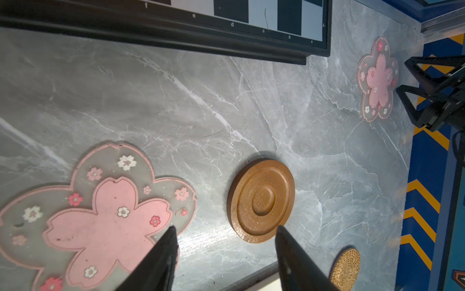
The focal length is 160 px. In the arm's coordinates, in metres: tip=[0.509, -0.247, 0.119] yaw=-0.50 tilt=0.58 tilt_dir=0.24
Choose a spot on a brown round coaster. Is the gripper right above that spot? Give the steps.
Brown round coaster: at (262, 191)
Spot straight below the gripper: (186, 184)
Gap right in the picture ≈ 0.103 m
Gap up in the picture ≈ -0.024 m
Picture right, in the arm's axes = (cos(yaw), sin(yaw)) = (cos(-0.50), sin(-0.50)) = (0.878, -0.479)
Picture up, in the arm's axes = (-sin(yaw), cos(yaw)) = (0.479, 0.878)
Move = gap right · picture right + gap up · picture up = 0.103 · (0.878, -0.479) + (-0.024) · (0.479, 0.878) = (0.079, -0.070) m
Target = tip + move = (0.509, -0.247) + (0.079, -0.070) = (0.588, -0.317) m
Distance to move = √(0.079² + (-0.070)²) = 0.106 m
Lined up (within 0.02 m)? 0.106 ≥ 0.02, so no
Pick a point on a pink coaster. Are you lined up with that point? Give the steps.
Pink coaster: at (378, 67)
Spot straight below the gripper: (186, 184)
Gap right in the picture ≈ 0.389 m
Gap up in the picture ≈ 0.170 m
Picture right, in the arm's axes = (cos(yaw), sin(yaw)) = (cos(-0.50), sin(-0.50)) = (0.878, -0.479)
Picture up, in the arm's axes = (-sin(yaw), cos(yaw)) = (0.479, 0.878)
Move = gap right · picture right + gap up · picture up = 0.389 · (0.878, -0.479) + 0.170 · (0.479, 0.878) = (0.423, -0.037) m
Target = tip + move = (0.509, -0.247) + (0.423, -0.037) = (0.932, -0.284) m
Distance to move = √(0.423² + (-0.037)²) = 0.425 m
Lined up (within 0.02 m)? 0.425 ≥ 0.02, so no
